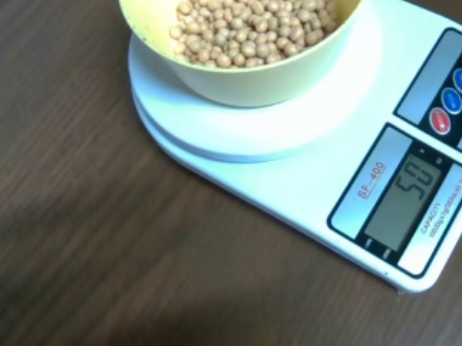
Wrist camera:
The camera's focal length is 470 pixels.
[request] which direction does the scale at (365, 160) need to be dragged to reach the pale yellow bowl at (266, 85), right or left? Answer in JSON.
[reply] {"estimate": "left"}
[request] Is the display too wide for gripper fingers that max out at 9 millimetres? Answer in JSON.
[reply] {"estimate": true}
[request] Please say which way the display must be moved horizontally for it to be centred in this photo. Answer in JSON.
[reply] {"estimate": "left"}
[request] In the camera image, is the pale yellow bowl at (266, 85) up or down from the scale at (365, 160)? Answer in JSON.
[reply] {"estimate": "up"}
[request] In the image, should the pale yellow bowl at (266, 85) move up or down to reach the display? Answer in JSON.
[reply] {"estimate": "down"}
